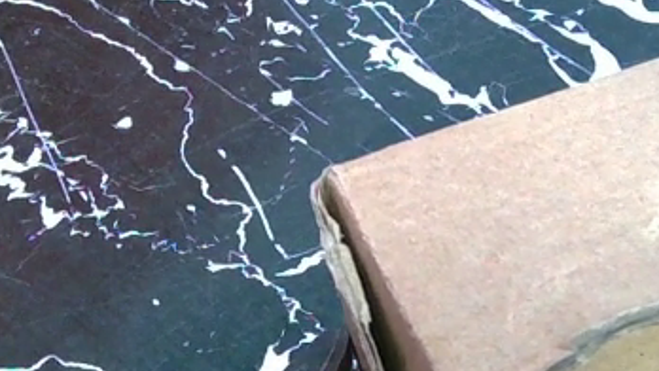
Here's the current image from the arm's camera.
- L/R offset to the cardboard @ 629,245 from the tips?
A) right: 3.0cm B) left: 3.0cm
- A
